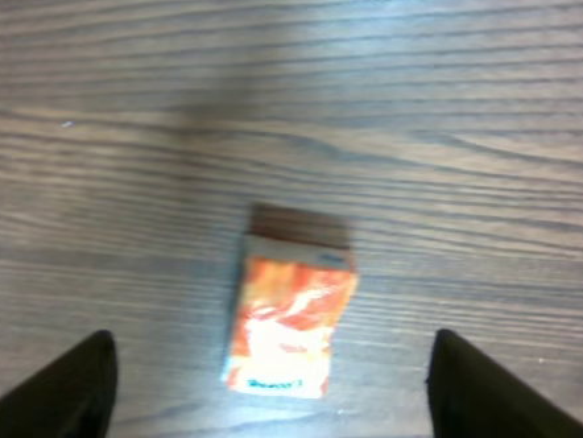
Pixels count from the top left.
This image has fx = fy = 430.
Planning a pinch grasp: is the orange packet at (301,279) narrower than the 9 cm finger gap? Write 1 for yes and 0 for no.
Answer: 1
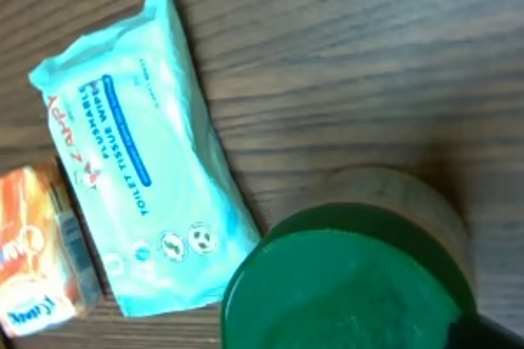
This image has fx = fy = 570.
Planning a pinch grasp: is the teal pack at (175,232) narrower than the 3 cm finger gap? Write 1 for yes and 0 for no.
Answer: 0
